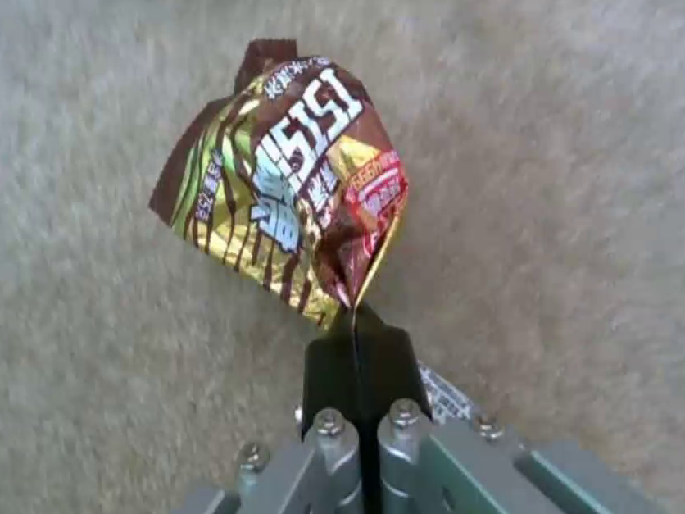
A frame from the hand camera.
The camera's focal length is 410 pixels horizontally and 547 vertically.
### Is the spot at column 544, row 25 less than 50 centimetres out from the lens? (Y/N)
Y.

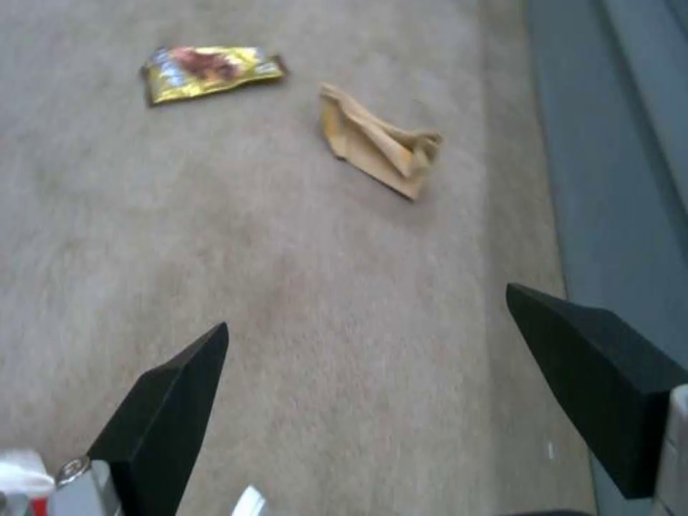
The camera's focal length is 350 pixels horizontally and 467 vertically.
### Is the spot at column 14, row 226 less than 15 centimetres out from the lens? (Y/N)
N.

